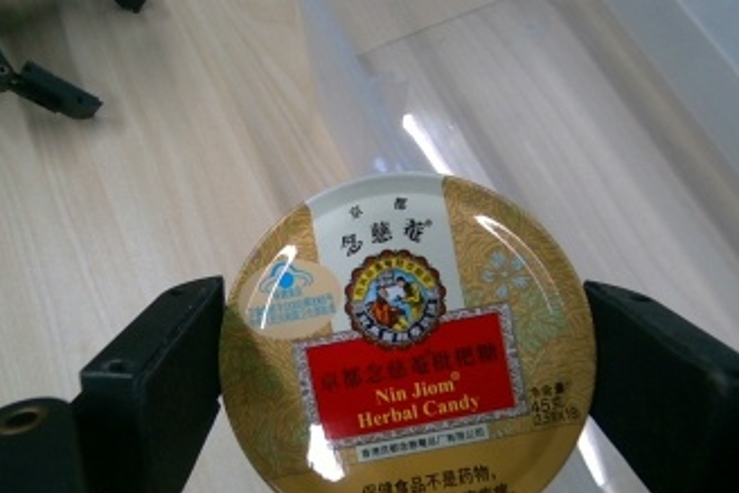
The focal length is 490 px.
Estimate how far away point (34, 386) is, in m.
0.250
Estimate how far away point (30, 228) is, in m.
0.277
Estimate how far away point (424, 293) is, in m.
0.078
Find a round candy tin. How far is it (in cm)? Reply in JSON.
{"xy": [406, 363], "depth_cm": 7.8}
